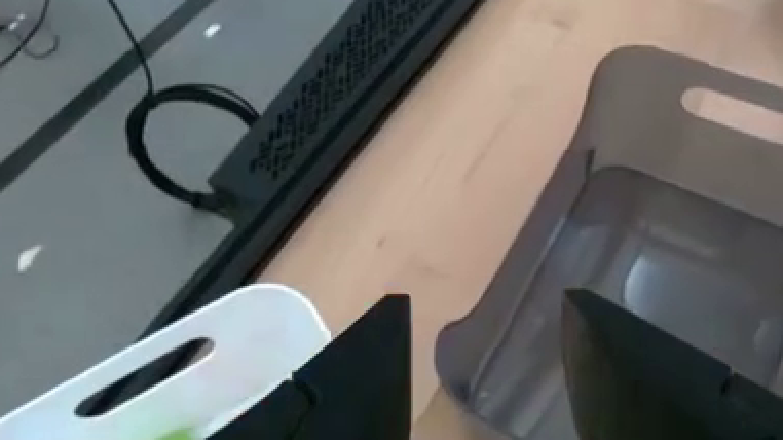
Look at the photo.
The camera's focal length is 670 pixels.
The left-right offset of the grey tub at (681, 295) with respect to the end effector is 121 mm to the right.
In the gripper's forward direction, the gap from the tips to the grey tub at (681, 295) measures 201 mm.
